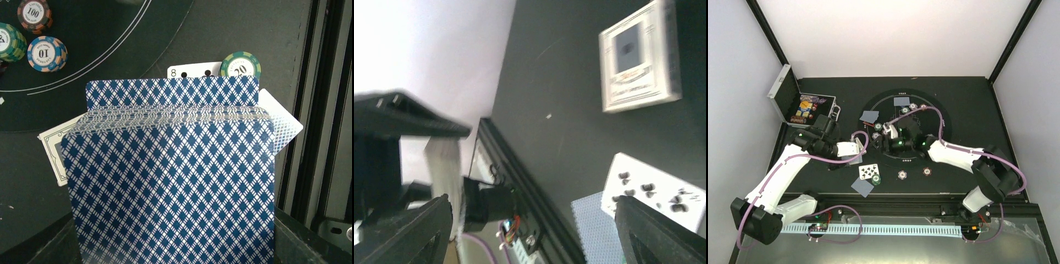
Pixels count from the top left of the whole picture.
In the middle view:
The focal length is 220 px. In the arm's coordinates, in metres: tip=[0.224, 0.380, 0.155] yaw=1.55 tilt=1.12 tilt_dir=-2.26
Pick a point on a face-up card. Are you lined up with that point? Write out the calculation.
Face-up card: at (653, 192)
Going straight down, the gripper lands at: (691, 186)
Gap right in the image ≈ -0.031 m
Gap up in the image ≈ -0.009 m
Image right, in the arm's axes = (cos(yaw), sin(yaw)) = (cos(1.55), sin(1.55)) = (0.021, 1.000)
Image up, in the arm's axes = (-sin(yaw), cos(yaw)) = (-1.000, 0.021)
Move = gap right * image right + gap up * image up = -0.031 * (0.021, 1.000) + (-0.009) * (-1.000, 0.021) = (0.008, -0.031) m
Goal = tip + move = (0.224, 0.380) + (0.008, -0.031) = (0.232, 0.349) m
Length of the move = sqrt(0.008^2 + (-0.031)^2) = 0.032 m
Lined up (within 0.02 m)? 0.032 >= 0.02, so no
